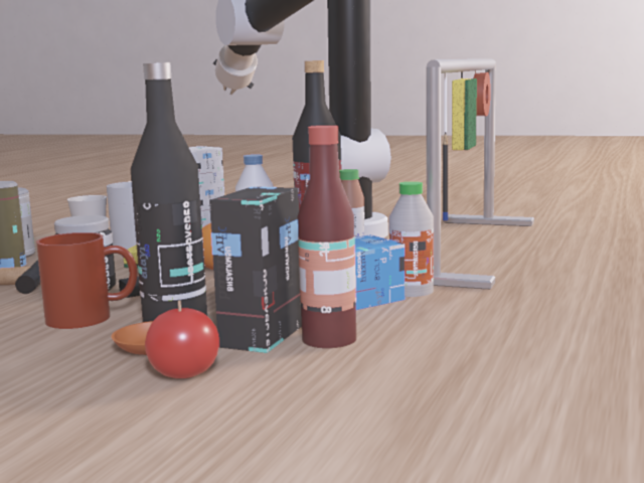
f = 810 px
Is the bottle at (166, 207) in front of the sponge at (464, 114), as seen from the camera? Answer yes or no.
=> Yes.
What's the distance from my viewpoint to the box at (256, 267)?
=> 83.0 cm.
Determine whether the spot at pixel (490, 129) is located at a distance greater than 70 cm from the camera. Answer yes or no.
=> Yes.
